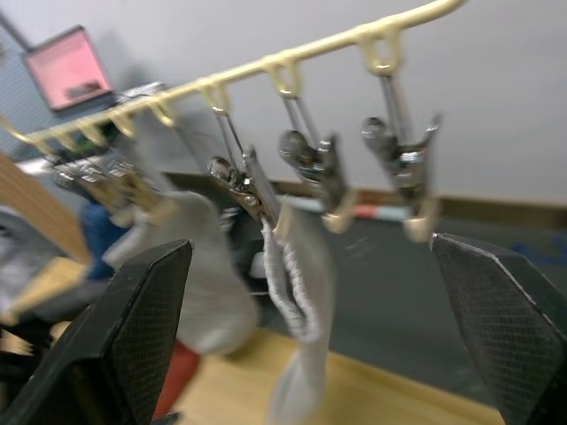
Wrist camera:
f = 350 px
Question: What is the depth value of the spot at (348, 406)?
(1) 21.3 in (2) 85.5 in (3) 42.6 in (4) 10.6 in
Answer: 4

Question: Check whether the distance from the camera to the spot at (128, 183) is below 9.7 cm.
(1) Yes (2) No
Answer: 2

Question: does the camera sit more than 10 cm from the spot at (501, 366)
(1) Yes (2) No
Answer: 2

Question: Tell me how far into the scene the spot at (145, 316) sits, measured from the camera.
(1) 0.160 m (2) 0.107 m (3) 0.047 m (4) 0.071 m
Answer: 4

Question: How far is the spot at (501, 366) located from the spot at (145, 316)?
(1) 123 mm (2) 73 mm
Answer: 2

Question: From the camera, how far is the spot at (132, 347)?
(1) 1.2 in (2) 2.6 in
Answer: 2

